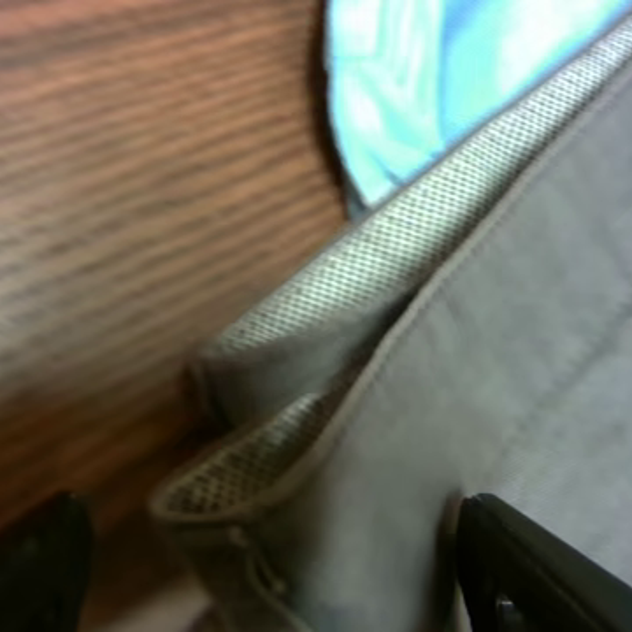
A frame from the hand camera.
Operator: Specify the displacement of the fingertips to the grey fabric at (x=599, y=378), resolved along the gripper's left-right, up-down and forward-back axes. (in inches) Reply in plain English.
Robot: In gripper coordinates, the offset from the fingertips to the grey fabric at (x=599, y=378) is 2.7 inches right, 0.3 inches up and 1.3 inches forward.
